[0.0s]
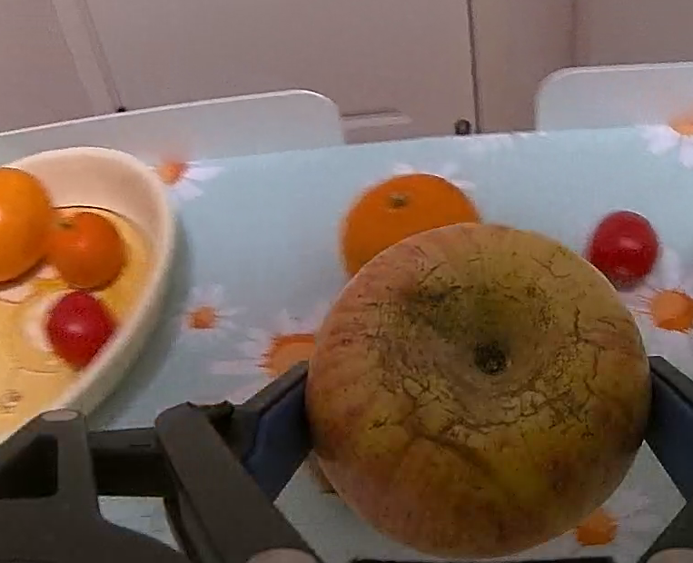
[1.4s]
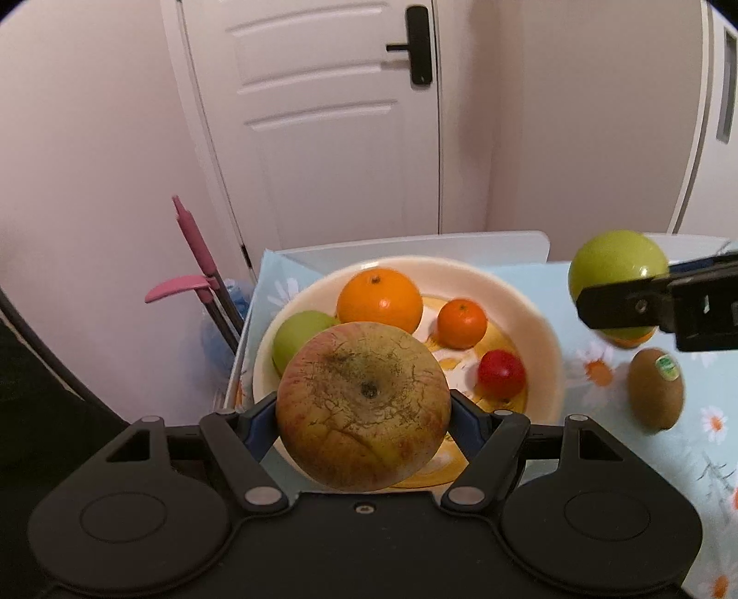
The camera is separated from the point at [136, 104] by 0.633 m.
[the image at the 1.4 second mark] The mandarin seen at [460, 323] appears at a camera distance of 0.233 m.
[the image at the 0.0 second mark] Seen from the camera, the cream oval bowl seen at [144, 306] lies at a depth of 0.262 m.
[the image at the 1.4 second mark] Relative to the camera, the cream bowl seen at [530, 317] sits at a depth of 0.229 m.
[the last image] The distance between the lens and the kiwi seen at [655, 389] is 0.171 m.
